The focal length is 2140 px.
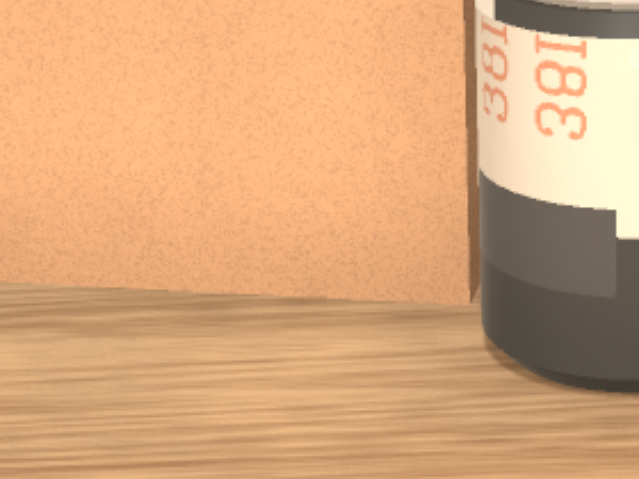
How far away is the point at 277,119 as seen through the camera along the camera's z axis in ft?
1.744

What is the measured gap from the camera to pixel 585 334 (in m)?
0.474

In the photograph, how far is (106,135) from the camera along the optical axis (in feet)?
1.786

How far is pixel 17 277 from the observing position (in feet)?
1.855

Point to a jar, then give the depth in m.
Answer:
(635, 133), 0.455 m
